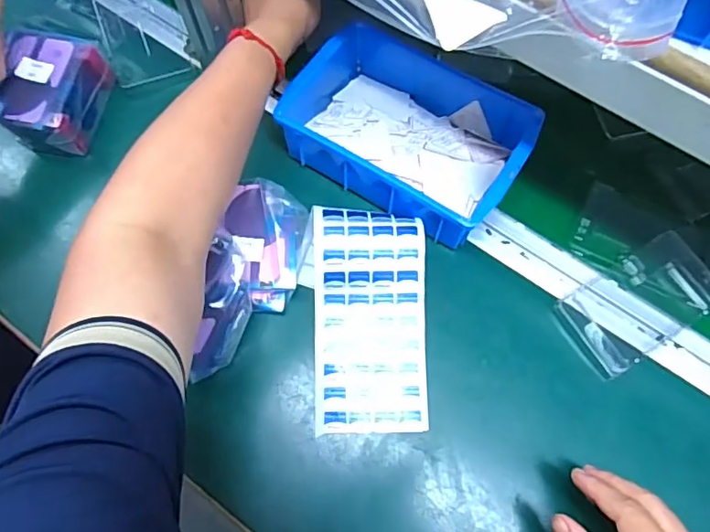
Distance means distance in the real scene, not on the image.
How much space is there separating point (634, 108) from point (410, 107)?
0.776 feet

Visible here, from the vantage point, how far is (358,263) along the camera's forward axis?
1.475 feet

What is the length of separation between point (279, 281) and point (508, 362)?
20.2cm

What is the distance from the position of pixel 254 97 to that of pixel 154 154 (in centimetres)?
10.7

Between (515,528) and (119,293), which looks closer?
(119,293)

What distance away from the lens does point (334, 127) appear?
0.509m

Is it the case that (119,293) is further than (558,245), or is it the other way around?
(558,245)

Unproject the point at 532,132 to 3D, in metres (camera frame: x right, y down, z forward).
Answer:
(0.149, -0.113, 0.464)

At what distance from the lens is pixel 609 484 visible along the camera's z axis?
363mm

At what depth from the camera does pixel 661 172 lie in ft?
1.677

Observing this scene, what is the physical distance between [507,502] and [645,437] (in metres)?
0.123

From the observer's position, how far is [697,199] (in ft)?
1.619

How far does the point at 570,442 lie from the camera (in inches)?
17.20

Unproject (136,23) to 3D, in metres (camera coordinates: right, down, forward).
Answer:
(-0.227, -0.253, 0.573)

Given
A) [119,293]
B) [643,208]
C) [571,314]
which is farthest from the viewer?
[643,208]

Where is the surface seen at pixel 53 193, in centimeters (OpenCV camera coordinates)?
(-29.0, -7.0, 53.0)

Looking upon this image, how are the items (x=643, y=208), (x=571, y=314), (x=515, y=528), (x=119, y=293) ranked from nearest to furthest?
(x=119, y=293) → (x=515, y=528) → (x=571, y=314) → (x=643, y=208)

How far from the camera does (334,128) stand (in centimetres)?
50.8

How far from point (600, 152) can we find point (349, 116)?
0.241 meters

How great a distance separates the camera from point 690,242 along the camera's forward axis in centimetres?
48.6

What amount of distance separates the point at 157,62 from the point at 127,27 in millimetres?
52

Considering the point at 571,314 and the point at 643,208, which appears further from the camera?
the point at 643,208

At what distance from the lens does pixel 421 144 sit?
0.503 m
